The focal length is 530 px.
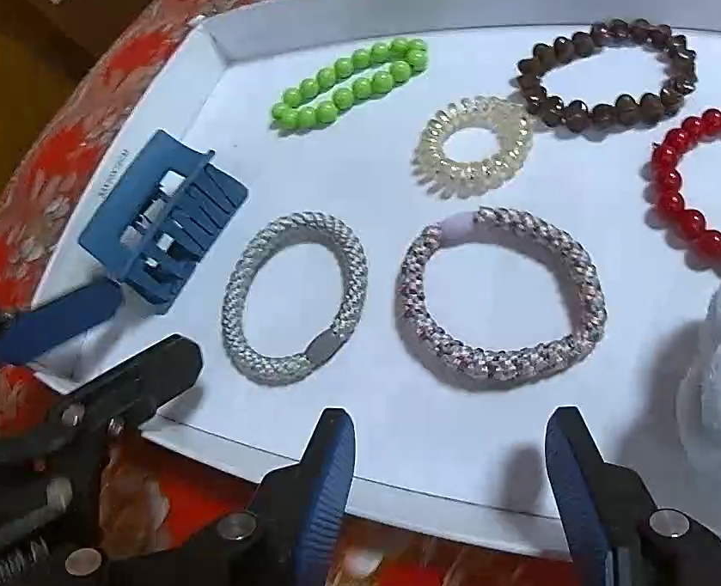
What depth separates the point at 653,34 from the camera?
0.173 m

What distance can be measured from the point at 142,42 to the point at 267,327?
0.339 metres

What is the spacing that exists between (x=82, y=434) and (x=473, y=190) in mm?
146

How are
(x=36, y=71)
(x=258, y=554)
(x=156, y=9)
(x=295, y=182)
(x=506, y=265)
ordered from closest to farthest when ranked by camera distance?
(x=258, y=554) < (x=506, y=265) < (x=295, y=182) < (x=156, y=9) < (x=36, y=71)

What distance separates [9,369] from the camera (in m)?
0.255

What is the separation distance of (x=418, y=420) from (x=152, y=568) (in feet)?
0.297

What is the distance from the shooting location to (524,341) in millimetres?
147

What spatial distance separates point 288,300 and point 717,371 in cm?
13.9

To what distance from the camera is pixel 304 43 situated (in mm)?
262

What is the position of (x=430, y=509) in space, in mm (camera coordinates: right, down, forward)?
(16, 55, 126)

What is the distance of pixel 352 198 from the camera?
0.198m

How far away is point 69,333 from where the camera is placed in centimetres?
18.6

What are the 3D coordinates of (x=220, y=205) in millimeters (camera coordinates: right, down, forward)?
(-60, -36, 216)

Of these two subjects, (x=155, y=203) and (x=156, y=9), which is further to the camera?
(x=156, y=9)

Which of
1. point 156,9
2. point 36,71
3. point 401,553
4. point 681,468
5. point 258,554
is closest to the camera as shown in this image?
point 258,554

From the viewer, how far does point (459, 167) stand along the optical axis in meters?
0.183

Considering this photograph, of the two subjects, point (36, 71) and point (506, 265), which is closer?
point (506, 265)

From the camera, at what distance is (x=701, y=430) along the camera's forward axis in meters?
0.093

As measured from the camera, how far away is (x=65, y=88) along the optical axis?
28.36 inches

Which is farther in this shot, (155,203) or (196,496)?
(155,203)

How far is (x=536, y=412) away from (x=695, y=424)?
0.155 ft

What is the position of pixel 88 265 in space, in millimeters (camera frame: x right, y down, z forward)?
(-133, -13, 232)
